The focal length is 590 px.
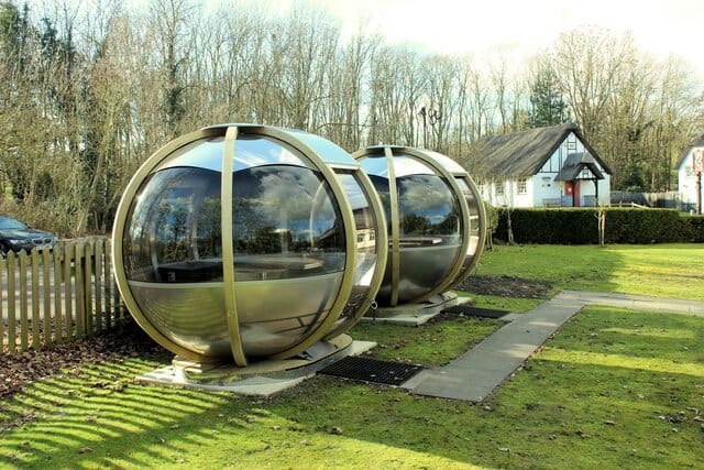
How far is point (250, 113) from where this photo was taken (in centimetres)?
2856

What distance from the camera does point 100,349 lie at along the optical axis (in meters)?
7.99

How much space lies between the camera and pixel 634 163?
58438mm

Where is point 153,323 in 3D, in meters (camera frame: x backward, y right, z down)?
(-6.68, -2.25, 1.00)

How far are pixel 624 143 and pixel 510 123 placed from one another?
11.5 metres

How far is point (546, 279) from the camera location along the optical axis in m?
16.1

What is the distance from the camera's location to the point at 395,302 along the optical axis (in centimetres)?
1035

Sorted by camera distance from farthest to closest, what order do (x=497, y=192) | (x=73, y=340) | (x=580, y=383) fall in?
1. (x=497, y=192)
2. (x=73, y=340)
3. (x=580, y=383)

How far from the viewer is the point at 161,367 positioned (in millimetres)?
7336

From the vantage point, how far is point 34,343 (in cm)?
775

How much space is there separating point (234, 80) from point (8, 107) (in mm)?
12990

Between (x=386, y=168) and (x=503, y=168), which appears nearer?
(x=386, y=168)

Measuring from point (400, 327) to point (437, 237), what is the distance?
177 cm

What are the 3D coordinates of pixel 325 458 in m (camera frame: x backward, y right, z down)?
(-4.65, -0.21, 1.76)

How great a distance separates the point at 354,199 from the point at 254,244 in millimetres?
1718

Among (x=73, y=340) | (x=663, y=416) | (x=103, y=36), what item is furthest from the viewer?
(x=103, y=36)

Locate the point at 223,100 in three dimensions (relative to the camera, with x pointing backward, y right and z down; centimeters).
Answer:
(-2872, -625, -655)

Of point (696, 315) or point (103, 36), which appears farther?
point (103, 36)

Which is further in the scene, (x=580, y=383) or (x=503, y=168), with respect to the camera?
(x=503, y=168)

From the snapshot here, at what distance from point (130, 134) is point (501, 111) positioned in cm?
4571

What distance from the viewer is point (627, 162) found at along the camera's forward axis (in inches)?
2279

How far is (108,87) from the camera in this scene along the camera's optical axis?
21453 mm

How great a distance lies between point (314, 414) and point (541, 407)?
7.43 ft
